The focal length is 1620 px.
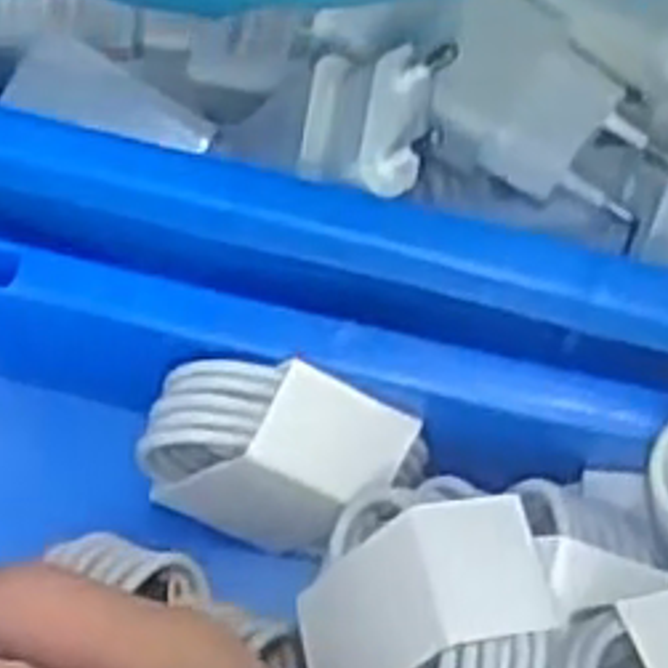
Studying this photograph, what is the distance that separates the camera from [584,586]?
0.326 meters

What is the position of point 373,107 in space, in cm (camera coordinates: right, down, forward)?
(0.8, -4.6, 34.2)

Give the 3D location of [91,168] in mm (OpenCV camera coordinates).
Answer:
(-49, -33, 330)

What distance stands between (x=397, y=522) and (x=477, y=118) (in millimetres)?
89

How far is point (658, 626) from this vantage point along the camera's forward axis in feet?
0.973

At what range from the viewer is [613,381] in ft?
1.136

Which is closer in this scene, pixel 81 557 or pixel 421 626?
pixel 421 626

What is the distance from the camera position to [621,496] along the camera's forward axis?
35.8 centimetres

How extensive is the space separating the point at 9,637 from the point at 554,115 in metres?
0.166

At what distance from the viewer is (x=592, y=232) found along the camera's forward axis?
371 mm

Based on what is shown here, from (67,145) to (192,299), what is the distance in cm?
4.3

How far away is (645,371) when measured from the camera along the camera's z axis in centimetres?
34.5

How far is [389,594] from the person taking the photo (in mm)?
329

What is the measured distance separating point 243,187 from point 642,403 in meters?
0.097

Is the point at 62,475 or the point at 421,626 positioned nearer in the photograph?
the point at 421,626

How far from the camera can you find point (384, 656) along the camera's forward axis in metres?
0.322

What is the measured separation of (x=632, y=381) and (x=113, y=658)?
13.0 centimetres

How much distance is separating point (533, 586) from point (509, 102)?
0.107m

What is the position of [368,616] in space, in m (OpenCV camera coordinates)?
(0.007, 0.058, 0.330)

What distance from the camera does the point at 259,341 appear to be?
13.91 inches
